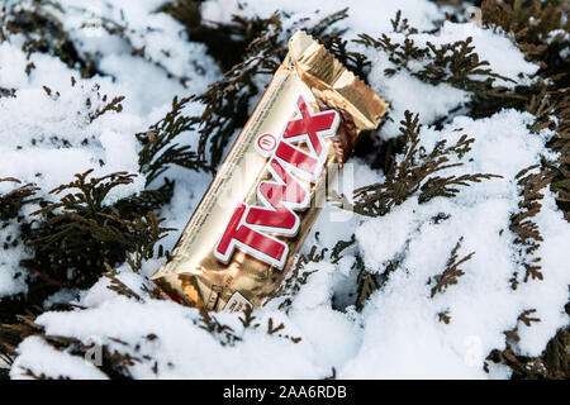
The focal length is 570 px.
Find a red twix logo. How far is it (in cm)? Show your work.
Location: (280, 190)
Edges: (227, 262), (321, 112)
Span in the image = √((321 − 227)² + (262 − 112)²) = 177 px
True span ≈ 8.2 cm
Depth = focal length × true span ÷ span in the image = 570 × 8.2 ÷ 177 = 26.4 cm
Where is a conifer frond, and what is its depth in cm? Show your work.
Location: (450, 271)
Edges: (432, 298), (462, 237)
Span in the image = √((462 − 432)² + (298 − 237)²) = 68 px
True span ≈ 2.7 cm
Depth = focal length × true span ÷ span in the image = 570 × 2.7 ÷ 68 = 22.6 cm
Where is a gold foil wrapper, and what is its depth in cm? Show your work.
Location: (256, 168)
Edges: (195, 305), (340, 62)
Span in the image = √((340 − 195)² + (305 − 62)²) = 283 px
True span ≈ 13.1 cm
Depth = focal length × true span ÷ span in the image = 570 × 13.1 ÷ 283 = 26.4 cm
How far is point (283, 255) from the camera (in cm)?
26.0
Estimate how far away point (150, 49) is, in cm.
32.9
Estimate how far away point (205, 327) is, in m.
0.225
